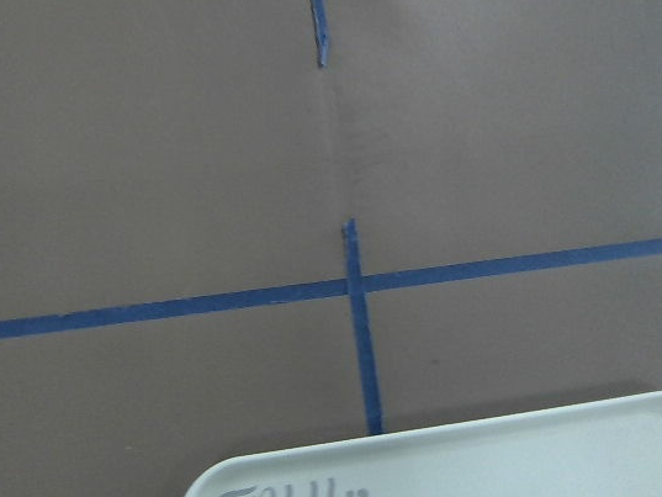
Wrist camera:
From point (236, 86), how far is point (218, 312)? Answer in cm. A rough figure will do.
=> 15 cm.
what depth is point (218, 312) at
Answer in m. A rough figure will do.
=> 0.35 m.
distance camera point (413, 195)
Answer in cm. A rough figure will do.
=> 38 cm.
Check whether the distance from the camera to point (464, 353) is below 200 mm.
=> No.
